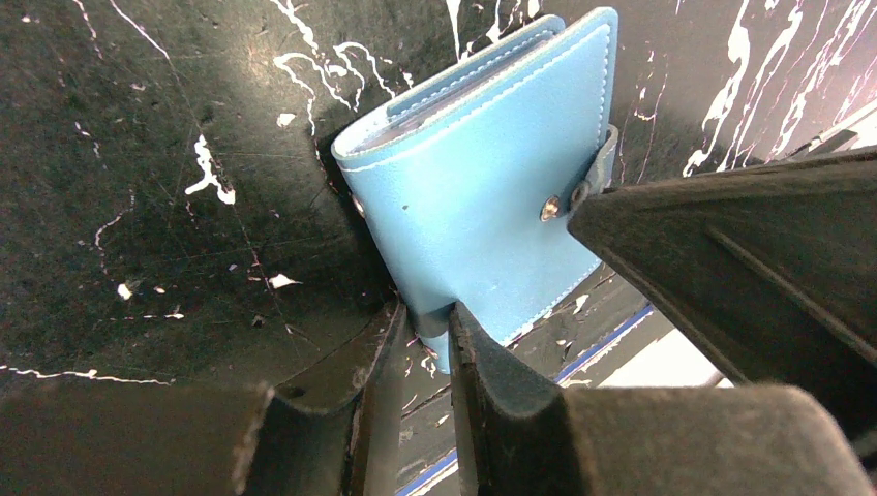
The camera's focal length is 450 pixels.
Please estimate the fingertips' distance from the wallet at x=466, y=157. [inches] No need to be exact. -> 2
